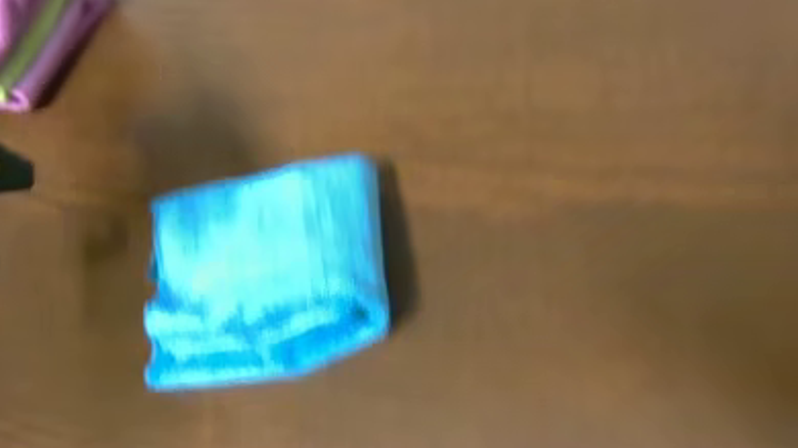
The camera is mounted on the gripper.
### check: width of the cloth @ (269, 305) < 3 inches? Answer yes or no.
No.

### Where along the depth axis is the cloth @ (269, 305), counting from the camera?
About 14.4 inches.

